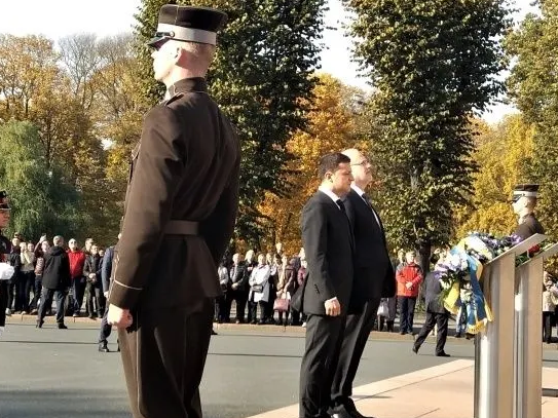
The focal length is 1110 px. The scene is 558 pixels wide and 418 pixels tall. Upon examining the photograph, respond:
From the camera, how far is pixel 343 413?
8752 millimetres

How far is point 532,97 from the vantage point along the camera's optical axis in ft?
143

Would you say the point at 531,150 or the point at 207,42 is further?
the point at 531,150

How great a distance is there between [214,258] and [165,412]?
654 mm

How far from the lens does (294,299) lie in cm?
835

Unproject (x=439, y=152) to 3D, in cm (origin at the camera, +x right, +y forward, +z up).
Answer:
(466, 3197, 164)

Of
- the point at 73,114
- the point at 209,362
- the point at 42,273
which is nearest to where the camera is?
the point at 209,362

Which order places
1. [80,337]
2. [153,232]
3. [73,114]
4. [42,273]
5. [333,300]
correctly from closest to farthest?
[153,232], [333,300], [80,337], [42,273], [73,114]

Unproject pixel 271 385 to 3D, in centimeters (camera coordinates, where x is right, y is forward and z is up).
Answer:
(-8, 1219, -192)

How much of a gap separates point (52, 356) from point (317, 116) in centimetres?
3475

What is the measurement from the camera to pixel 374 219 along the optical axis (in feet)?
29.3

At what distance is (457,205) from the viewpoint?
32616 mm

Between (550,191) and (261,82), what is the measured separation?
10.6 m

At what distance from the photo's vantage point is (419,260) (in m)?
32.4

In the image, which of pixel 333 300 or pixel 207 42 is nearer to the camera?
pixel 207 42

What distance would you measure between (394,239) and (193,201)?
28098 mm

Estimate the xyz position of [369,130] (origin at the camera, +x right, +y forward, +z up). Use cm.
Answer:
(281, 3424, 242)

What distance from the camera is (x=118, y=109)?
5651 centimetres

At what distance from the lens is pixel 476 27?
107ft

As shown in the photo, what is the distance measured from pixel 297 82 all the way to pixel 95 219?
1959cm

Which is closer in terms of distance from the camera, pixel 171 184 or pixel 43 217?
pixel 171 184

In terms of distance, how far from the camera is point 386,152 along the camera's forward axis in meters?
32.3

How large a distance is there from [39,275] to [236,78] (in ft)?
32.2
